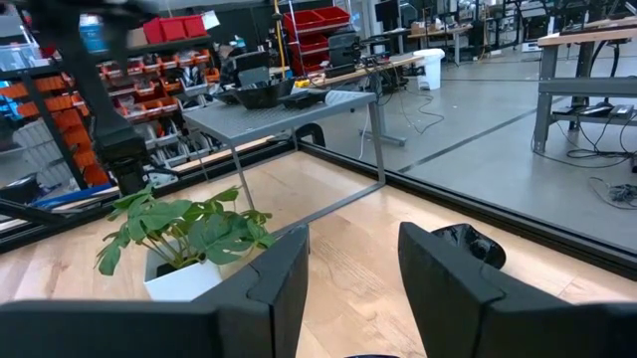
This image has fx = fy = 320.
For the jaws to reach the white pot located at column 182, row 284, they need to travel 0.150 meters left, 0.158 meters down and 0.171 meters forward.
The picture puts the green plant located at column 215, row 233 at a depth of 0.301 meters.
Measured left/right from the fingertips, the green plant located at column 215, row 233 sits 0.108 meters left.
